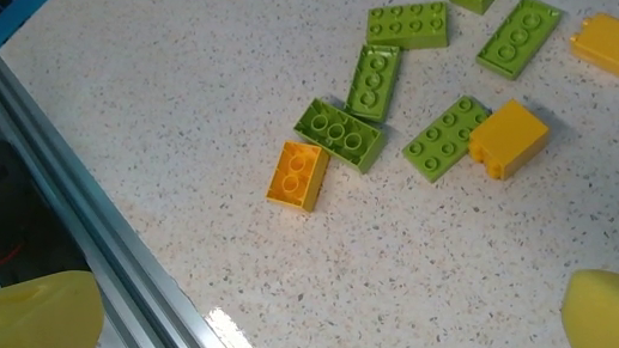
[INFO] the green brick at (x=522, y=32)–the lime green lego at (x=347, y=139) distance: 15.4 cm
[INFO] the lime green lego at (x=347, y=139) actual length: 6.8 cm
[INFO] grip width for the lime green lego at (x=347, y=139): 3.3 cm
